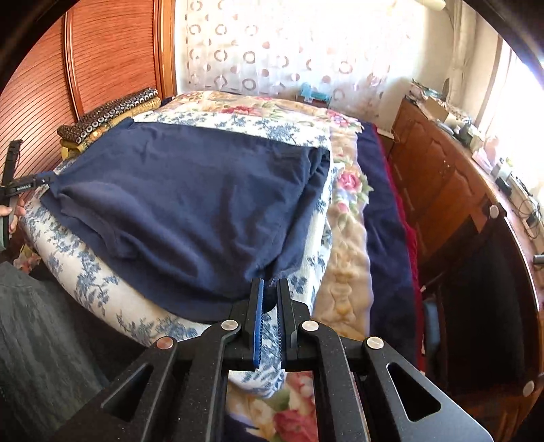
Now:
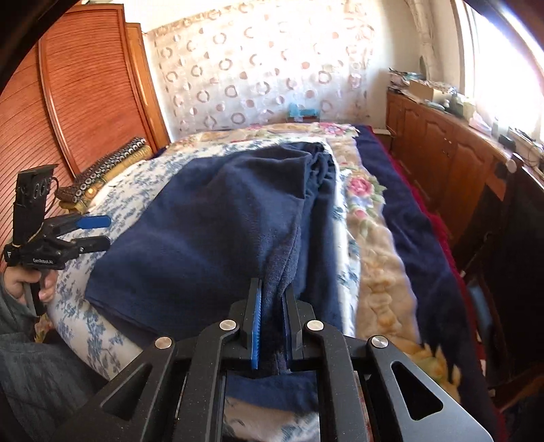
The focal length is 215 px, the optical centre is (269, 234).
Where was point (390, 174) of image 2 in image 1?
[381, 177]
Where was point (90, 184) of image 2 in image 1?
[96, 127]
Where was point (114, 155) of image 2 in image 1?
[124, 102]
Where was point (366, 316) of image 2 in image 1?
[325, 301]
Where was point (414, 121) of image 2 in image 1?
[420, 135]
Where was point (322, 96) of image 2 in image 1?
[337, 85]
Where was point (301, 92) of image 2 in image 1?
[318, 75]
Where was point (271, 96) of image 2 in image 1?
[288, 71]
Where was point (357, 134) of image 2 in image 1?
[361, 131]
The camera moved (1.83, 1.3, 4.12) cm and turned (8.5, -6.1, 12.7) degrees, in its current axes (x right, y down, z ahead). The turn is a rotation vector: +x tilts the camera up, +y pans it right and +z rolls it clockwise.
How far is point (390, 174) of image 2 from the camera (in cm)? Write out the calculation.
Same point in image 1: (381, 177)
Lens distortion: too large to triangulate
Estimated depth ≈ 77.1 cm
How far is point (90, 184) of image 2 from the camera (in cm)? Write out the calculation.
Same point in image 1: (96, 127)
Lens distortion: too large to triangulate
Estimated depth ≈ 38.9 cm
